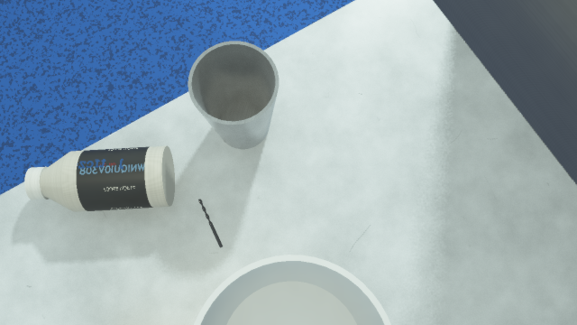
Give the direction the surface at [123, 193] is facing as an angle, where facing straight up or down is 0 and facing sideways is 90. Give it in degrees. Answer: 43 degrees.
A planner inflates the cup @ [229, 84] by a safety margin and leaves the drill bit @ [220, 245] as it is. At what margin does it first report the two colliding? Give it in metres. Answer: 0.06 m.
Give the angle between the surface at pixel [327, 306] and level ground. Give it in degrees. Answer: 0 degrees.
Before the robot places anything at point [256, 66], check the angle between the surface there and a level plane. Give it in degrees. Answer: 83 degrees.
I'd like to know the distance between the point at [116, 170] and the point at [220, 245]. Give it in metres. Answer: 0.12 m.
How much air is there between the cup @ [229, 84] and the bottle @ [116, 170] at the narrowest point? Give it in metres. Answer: 0.04 m.
